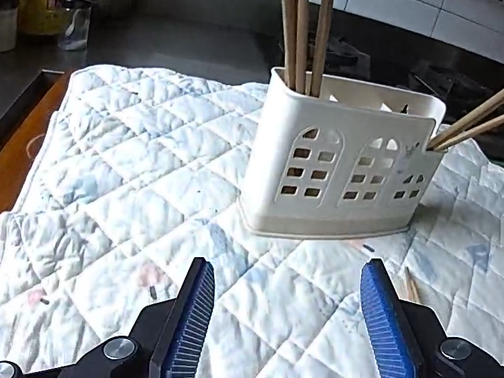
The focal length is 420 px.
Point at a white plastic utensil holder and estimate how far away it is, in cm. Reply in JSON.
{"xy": [340, 160], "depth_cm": 35.6}
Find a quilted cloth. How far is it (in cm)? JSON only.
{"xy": [122, 194], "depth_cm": 37.6}
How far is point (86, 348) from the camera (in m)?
0.233
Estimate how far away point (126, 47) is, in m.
0.786
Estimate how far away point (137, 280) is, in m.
0.295
